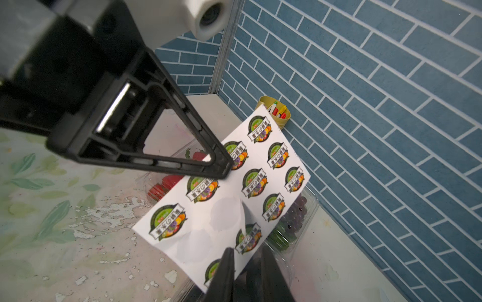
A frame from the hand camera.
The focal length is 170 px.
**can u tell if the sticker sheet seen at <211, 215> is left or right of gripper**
left

